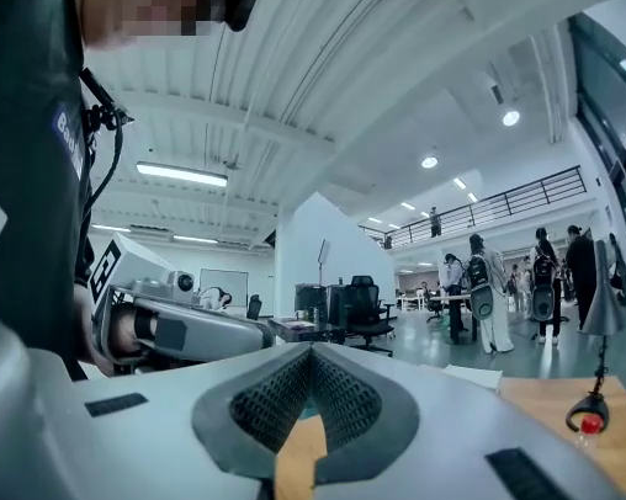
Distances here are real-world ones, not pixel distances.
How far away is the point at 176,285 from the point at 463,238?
242.77 inches

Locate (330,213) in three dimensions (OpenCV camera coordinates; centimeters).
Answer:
(39.0, -80.0, 402.5)

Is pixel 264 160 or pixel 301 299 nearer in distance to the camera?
pixel 264 160

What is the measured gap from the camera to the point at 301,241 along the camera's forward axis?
3.63 m

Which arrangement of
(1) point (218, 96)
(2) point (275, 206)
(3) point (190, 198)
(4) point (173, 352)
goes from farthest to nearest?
(2) point (275, 206), (3) point (190, 198), (1) point (218, 96), (4) point (173, 352)

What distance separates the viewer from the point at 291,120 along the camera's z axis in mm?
1776

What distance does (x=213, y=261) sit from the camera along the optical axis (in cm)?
436.8

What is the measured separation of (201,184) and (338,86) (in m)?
2.65

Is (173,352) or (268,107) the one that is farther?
(268,107)

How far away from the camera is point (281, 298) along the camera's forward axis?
10.856 feet

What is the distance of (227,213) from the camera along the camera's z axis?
392.3cm

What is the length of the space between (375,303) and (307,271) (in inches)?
57.08

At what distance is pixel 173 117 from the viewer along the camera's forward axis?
154.4 centimetres

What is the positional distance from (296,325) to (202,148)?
249.5cm

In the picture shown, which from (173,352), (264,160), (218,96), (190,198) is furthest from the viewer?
(190,198)

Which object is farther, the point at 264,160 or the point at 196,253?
the point at 196,253

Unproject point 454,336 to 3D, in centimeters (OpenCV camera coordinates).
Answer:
(229.0, 140.2, 241.1)

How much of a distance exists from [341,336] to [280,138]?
7.034 ft

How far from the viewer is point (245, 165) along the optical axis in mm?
2502

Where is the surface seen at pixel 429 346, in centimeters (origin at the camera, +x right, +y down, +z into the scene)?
(172.7, 143.0, 229.4)

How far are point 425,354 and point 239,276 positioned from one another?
4.12 meters

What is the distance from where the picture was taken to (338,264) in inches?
152.03

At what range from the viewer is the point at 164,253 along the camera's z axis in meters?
3.95
